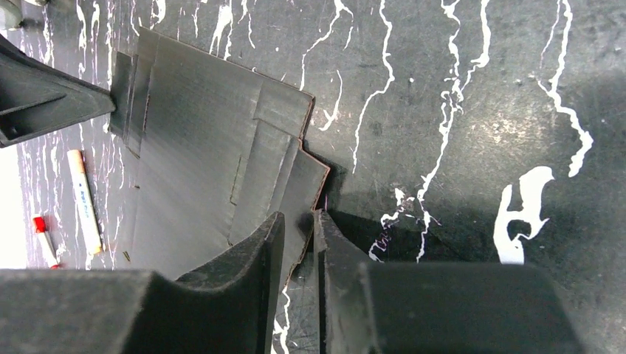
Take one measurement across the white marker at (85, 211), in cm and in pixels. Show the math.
Real span ~ 12.1 cm
Edges: (72, 150), (95, 253)
Apparent span = sqrt((95 - 72)**2 + (253 - 150)**2) = 106 px
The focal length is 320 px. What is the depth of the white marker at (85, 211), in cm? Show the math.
Distance = focal length * real span / apparent span = 320 * 12.1 / 106 = 36.5 cm
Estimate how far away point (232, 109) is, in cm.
19.0
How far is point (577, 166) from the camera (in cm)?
9.3
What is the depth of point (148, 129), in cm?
25.9
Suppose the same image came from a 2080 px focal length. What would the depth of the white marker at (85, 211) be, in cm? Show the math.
Distance = focal length * real span / apparent span = 2080 * 12.1 / 106 = 237.4 cm
